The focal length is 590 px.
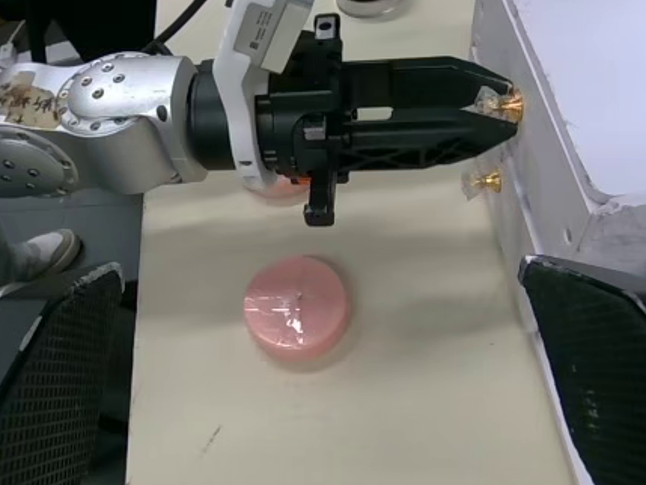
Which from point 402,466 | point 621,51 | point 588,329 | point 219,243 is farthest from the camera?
point 219,243

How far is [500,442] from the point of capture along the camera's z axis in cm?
27.3

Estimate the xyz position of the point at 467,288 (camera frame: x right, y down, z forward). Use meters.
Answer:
(0.074, 0.024, 0.315)

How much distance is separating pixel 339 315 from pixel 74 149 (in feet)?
0.494

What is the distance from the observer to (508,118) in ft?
0.840

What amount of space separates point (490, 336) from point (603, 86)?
130 millimetres

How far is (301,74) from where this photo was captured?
0.250 meters

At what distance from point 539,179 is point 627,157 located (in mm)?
41

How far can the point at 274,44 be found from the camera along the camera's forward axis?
210 millimetres

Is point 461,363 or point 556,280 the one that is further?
point 461,363

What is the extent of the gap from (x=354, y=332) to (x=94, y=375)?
0.755ft

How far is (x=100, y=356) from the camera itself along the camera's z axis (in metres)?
0.089

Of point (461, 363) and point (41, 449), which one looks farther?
point (461, 363)

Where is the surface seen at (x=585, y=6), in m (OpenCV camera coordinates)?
(0.106, -0.096, 0.247)

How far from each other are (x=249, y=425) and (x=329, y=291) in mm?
78

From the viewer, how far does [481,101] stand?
0.853 ft

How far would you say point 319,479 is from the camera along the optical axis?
271 mm

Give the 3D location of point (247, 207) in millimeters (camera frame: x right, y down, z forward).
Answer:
(-46, -22, 358)

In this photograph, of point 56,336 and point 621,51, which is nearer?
point 56,336

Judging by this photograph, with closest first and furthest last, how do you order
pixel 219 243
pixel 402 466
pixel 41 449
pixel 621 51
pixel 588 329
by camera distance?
pixel 41 449 < pixel 588 329 < pixel 621 51 < pixel 402 466 < pixel 219 243

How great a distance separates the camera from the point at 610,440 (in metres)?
0.083

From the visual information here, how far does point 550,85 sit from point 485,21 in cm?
7.7

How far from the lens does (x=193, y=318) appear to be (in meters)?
0.321
